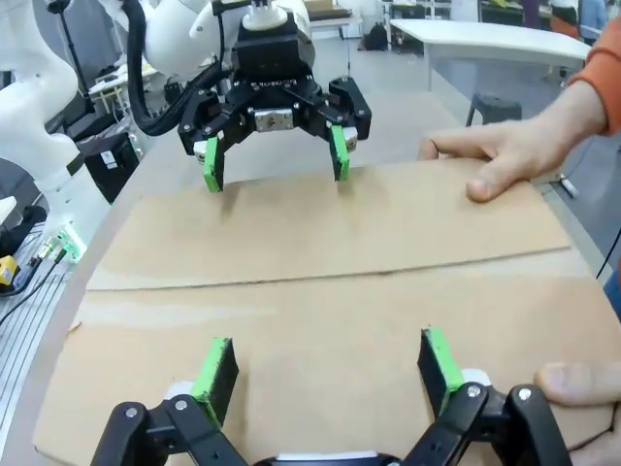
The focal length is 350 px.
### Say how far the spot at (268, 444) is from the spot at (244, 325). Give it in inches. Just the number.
2.7

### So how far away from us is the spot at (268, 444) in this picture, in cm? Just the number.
13.5

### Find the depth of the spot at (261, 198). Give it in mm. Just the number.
272

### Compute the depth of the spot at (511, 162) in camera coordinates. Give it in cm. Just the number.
23.4

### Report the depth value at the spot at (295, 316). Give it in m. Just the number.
0.186

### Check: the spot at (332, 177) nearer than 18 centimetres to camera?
no

